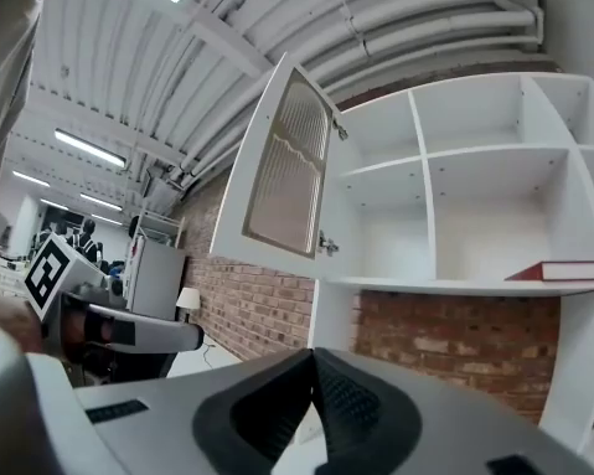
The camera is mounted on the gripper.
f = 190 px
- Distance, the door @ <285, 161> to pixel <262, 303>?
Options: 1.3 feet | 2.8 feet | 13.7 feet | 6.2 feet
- 2.8 feet
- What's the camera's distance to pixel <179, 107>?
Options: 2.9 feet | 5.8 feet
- 5.8 feet
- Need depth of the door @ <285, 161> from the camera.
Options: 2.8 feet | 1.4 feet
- 1.4 feet
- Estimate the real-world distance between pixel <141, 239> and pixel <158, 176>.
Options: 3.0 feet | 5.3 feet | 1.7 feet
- 5.3 feet
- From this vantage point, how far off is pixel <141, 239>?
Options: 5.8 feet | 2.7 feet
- 5.8 feet
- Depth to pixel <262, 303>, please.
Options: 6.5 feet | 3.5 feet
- 3.5 feet
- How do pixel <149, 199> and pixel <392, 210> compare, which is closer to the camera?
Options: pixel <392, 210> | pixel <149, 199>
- pixel <392, 210>
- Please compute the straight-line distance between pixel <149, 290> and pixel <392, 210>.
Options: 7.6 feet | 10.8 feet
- 7.6 feet
